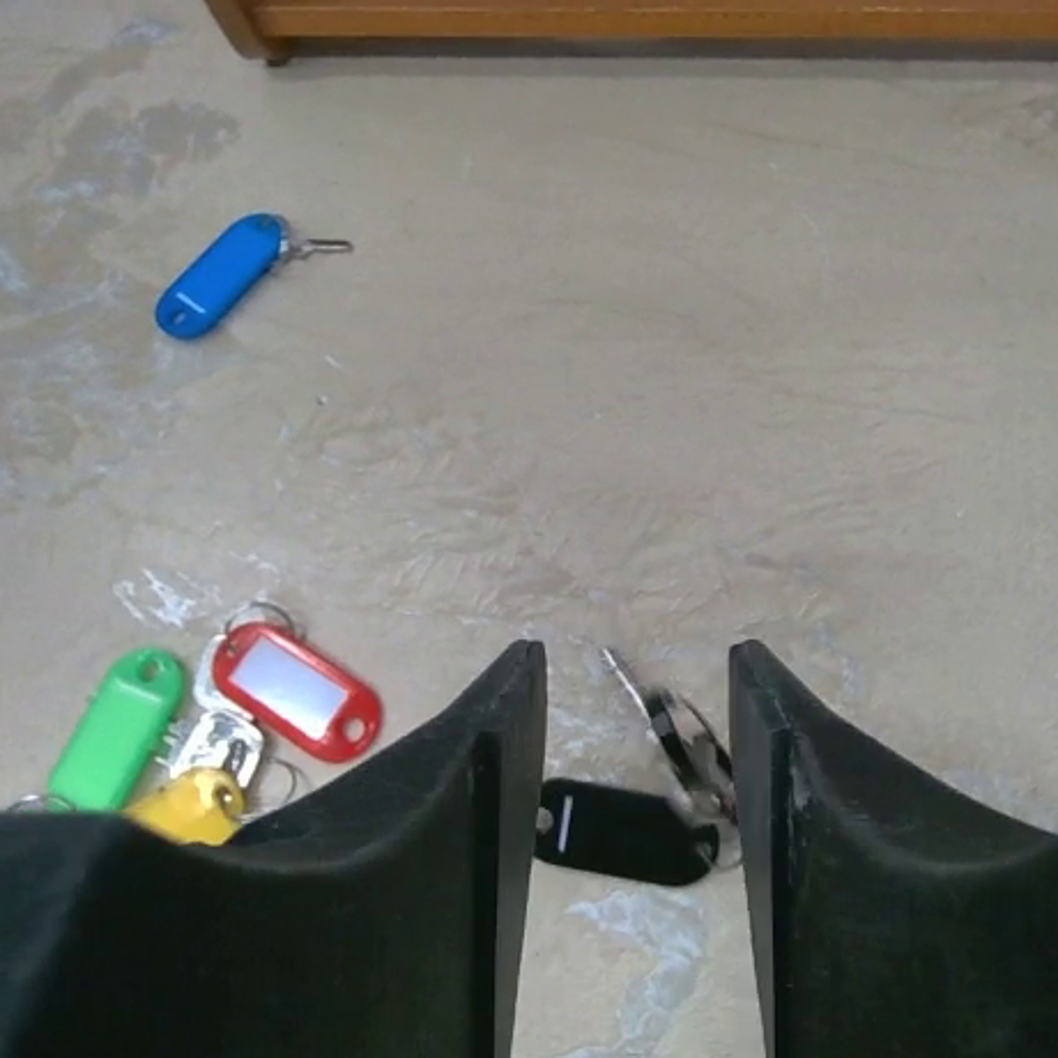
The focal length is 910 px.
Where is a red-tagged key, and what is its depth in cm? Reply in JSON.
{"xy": [297, 691], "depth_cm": 23.3}
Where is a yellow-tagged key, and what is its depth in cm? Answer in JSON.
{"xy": [196, 810], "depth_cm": 22.4}
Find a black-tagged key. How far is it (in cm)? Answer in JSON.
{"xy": [606, 829], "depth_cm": 22.0}
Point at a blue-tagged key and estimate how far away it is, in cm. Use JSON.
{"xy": [256, 242], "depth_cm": 27.5}
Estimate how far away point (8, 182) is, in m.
0.298
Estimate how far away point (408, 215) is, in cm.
28.2
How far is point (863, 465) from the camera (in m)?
0.246
